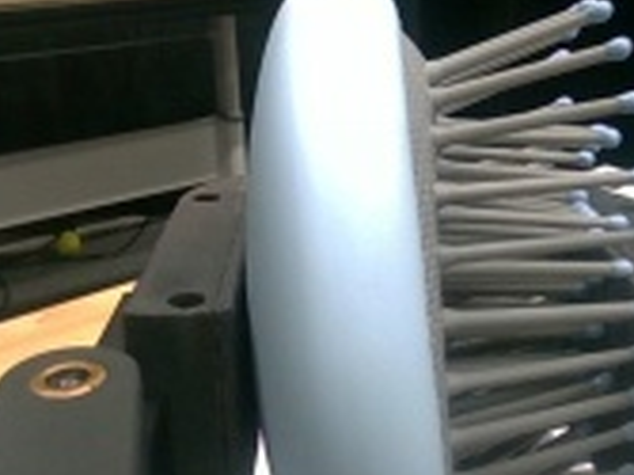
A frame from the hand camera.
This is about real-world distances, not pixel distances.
How far is point [298, 74] to point [55, 400]? -> 39 mm
Point to any bristles. -> [540, 321]
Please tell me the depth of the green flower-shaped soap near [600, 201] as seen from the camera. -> green flower-shaped soap not found
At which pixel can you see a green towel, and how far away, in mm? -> no green towel visible
